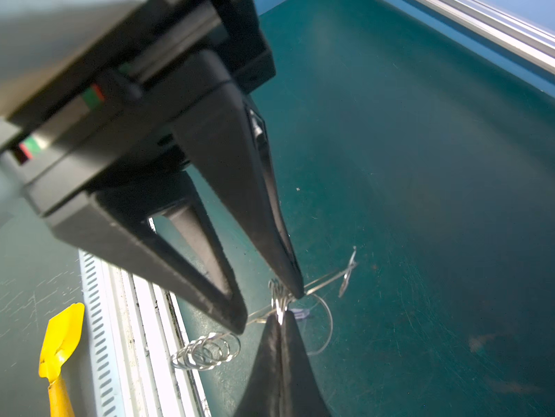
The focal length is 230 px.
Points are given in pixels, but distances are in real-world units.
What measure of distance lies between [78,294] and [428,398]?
0.545 meters

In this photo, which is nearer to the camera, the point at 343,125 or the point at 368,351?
the point at 368,351

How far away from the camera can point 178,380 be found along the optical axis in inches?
13.62

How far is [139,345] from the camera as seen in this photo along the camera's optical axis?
1.217ft

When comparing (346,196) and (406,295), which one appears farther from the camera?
(346,196)

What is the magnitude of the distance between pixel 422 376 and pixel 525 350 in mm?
122

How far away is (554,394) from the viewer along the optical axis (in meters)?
0.275

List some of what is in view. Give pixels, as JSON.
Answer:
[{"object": "key", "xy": [301, 313]}]

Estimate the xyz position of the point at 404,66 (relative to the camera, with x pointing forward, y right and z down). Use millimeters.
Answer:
(479, 269, -282)

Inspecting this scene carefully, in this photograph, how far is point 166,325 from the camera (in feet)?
1.231

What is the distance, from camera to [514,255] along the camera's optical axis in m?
0.326

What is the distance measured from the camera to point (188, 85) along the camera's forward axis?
6.2 cm

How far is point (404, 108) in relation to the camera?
1.443 feet

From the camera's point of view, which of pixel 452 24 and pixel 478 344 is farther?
pixel 452 24

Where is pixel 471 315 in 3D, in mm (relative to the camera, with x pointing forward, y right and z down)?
(312, 248, 126)

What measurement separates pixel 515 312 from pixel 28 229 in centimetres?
84.6

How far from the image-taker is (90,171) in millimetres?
70

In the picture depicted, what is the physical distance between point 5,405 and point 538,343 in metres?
0.733
